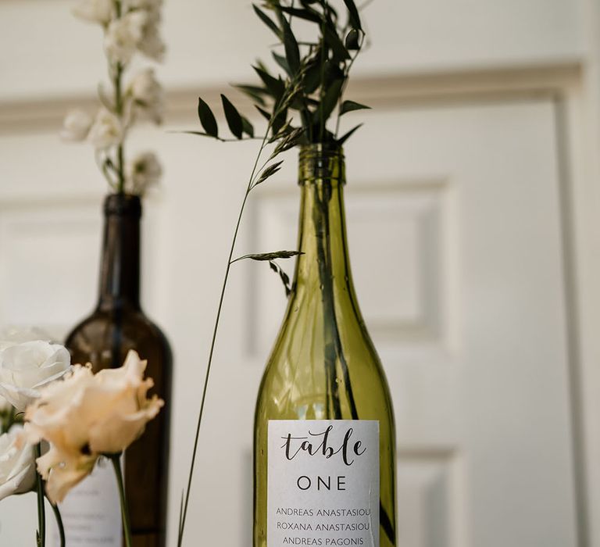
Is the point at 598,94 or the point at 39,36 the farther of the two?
the point at 39,36

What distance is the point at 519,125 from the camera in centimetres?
105

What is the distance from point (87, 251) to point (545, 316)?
730mm

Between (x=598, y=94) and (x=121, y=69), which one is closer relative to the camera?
(x=121, y=69)

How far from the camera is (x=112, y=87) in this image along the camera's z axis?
1094mm

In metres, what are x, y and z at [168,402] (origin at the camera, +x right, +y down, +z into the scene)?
(-0.12, 0.12, 0.65)

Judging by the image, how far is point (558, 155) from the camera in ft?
3.40

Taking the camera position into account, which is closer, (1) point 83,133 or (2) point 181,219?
(1) point 83,133

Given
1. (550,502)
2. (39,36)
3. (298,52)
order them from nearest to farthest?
(298,52) < (550,502) < (39,36)

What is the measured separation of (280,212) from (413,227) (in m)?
0.21

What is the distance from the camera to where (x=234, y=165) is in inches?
42.9

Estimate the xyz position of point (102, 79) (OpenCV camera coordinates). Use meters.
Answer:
(-0.32, -0.32, 1.12)

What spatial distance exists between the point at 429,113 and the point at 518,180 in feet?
0.57

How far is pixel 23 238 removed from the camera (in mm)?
1157

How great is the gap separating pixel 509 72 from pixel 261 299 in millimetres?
511

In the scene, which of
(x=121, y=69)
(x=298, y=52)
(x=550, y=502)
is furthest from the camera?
(x=550, y=502)

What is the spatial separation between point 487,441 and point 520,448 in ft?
0.16

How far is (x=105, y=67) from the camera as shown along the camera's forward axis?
3.71 ft

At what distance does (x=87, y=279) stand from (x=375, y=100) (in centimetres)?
55

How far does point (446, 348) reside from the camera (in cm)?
102

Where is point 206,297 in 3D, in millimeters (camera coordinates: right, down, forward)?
(-145, 37, 1064)

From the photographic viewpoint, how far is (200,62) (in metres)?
1.09

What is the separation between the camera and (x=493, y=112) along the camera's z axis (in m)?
1.05
